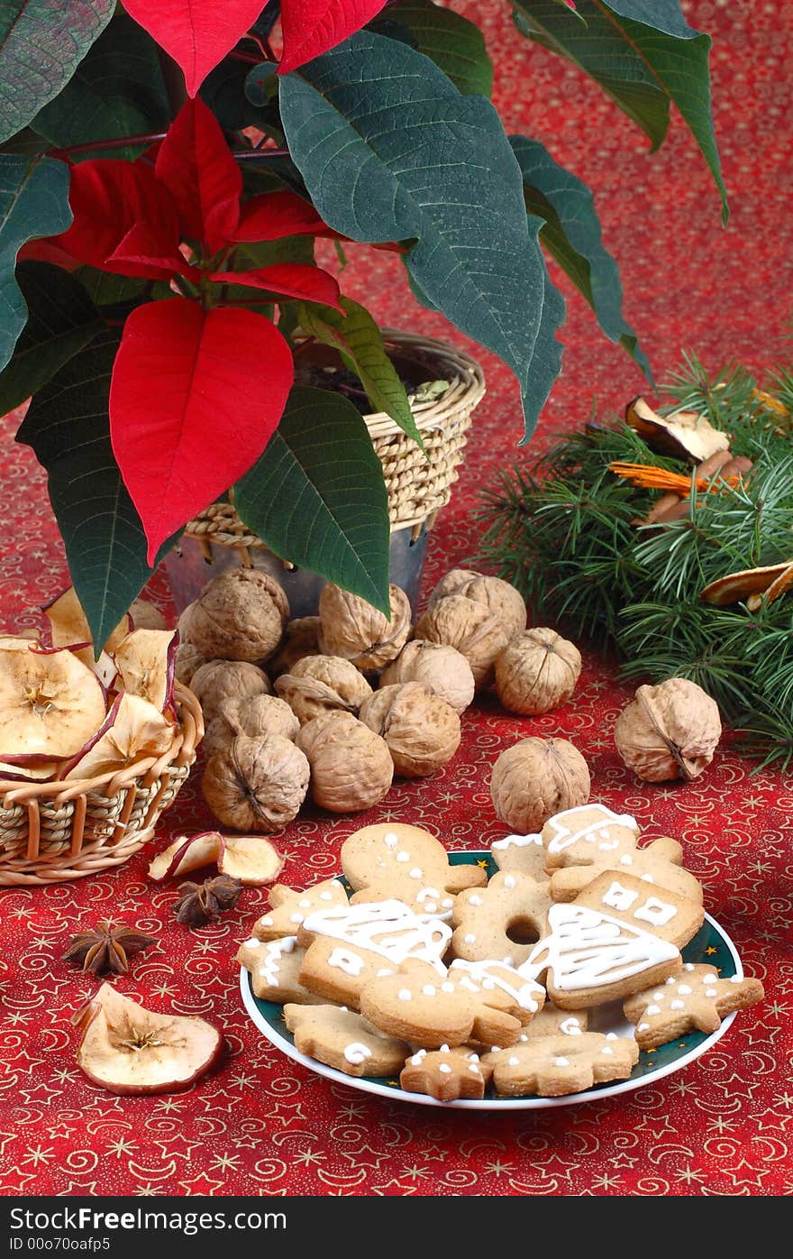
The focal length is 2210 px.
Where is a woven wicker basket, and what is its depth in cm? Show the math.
Pixel: (394, 447)
Opposite edges: (208, 555), (482, 387)
Apparent size = sqrt((482 - 208)^2 + (555 - 387)^2) = 321 px
Physical size ≈ 15.4 cm
Depth = focal length * physical size / apparent size = 2210 * 15.4 / 321 = 106.0 cm
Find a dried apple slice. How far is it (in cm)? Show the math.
Pixel: (142, 1045)
Opposite edges: (72, 1020), (216, 1059)
Apparent size = sqrt((216 - 72)^2 + (1059 - 1020)^2) = 149 px
Physical size ≈ 5.4 cm
Depth = focal length * physical size / apparent size = 2210 * 5.4 / 149 = 80.1 cm
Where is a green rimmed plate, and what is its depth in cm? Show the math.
Pixel: (598, 1021)
Opposite edges: (278, 1048), (734, 1017)
Apparent size = sqrt((734 - 278)^2 + (1048 - 1017)^2) = 457 px
Physical size ≈ 15.7 cm
Depth = focal length * physical size / apparent size = 2210 * 15.7 / 457 = 75.9 cm
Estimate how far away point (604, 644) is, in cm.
111.0
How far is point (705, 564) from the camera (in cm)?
104.3
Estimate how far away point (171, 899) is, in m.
0.898
